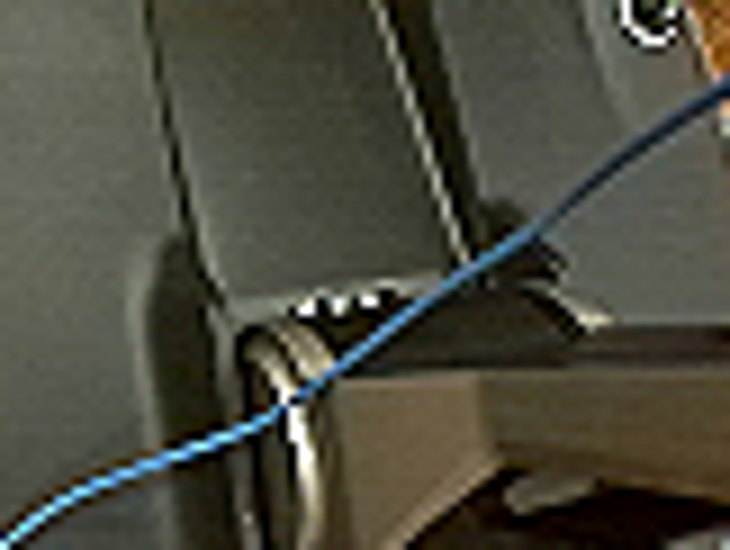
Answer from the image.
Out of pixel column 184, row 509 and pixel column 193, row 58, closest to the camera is pixel column 184, row 509.
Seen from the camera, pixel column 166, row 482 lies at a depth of 37.5 cm.
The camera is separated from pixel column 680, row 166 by 61.0 cm.
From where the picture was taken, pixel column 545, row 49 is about 57.6 cm away.
